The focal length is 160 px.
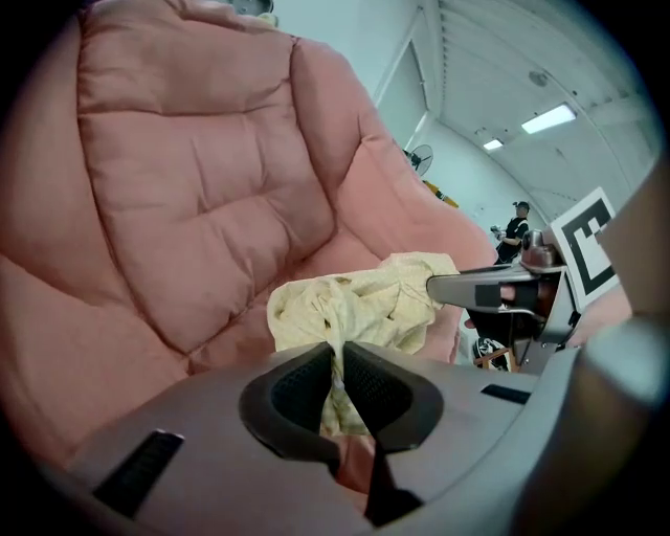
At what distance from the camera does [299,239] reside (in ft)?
0.935

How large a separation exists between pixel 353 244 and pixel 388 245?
0.259ft

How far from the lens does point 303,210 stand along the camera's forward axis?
28.2cm

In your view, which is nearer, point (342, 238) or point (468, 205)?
point (342, 238)

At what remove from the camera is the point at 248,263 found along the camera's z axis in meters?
0.209

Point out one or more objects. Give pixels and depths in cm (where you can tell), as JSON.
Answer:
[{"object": "seat cushion", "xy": [199, 188], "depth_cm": 14.8}, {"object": "cloth", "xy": [356, 309]}]

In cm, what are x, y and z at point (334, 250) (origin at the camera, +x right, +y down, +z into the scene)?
(-0.1, -3.5, 34.1)

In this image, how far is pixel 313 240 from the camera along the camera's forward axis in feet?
1.016

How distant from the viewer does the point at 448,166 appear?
11.598 feet

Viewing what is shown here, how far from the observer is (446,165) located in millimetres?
3544

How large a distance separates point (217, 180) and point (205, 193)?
2.4 centimetres

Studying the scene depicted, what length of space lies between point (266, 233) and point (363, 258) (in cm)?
20.6

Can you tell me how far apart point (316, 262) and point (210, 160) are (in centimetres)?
24.7

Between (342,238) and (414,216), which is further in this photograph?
(342,238)

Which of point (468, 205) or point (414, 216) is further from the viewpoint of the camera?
point (468, 205)

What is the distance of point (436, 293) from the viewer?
148mm

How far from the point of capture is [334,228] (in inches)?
13.87

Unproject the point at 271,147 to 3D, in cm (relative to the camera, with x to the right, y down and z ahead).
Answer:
(-10.5, -19.9, 21.6)
